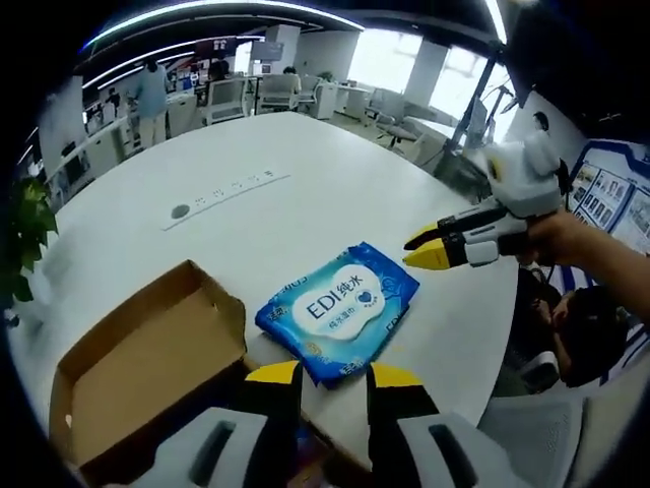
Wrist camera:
> I'm trying to tell which is farther from the camera, pixel (472, 202) or pixel (490, 406).
pixel (472, 202)
> Find the distance between pixel (332, 210) and the camera.
391 mm
> Need depth of pixel (266, 182) from the camera.
416 mm
> From where the camera stands, is pixel (444, 252) or pixel (399, 97) closer?
pixel (444, 252)
> distance from pixel (266, 182) to pixel (444, 252)?
377 mm
